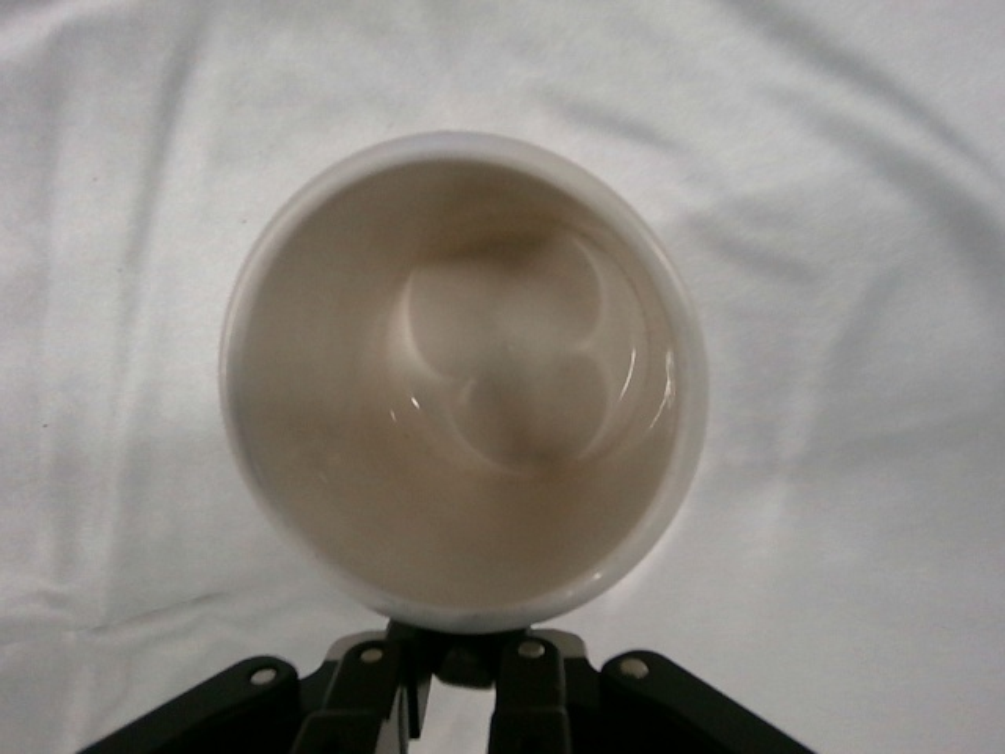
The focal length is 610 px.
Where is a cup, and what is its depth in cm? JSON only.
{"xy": [465, 380], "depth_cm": 18.0}
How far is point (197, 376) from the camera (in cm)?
31.7
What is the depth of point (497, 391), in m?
0.180
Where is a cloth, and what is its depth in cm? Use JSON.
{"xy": [807, 150], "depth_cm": 25.6}
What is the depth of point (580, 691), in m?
0.111
